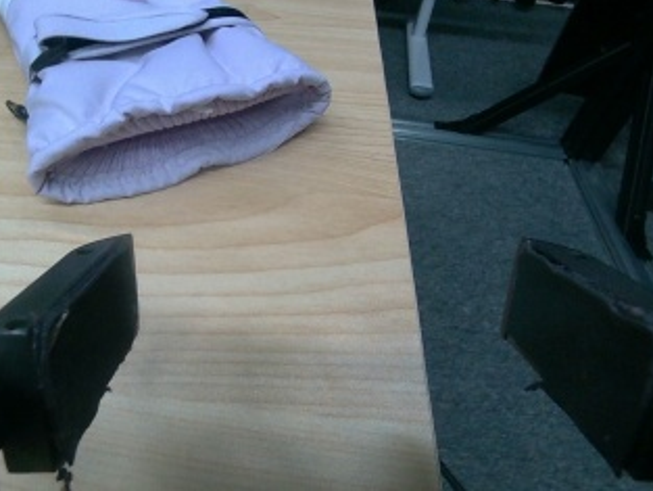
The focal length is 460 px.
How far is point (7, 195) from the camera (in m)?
0.168
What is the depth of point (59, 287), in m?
0.071
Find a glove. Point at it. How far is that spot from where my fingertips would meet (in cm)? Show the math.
Where the fingertips would meet: pixel (310, 266), depth ≈ 11.2 cm
Glove: pixel (165, 97), depth ≈ 15.5 cm
Ahead = object depth − fingertip depth = 15.5 − 11.2 = 4.3 cm
Right of the fingertips ≈ -4.6 cm
Down from the fingertips ≈ -5.5 cm
Distance = √(ahead² + right² + down²) = √(4.3² + (-4.6)² + (-5.5)²) = 8.4 cm
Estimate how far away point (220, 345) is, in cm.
13.2
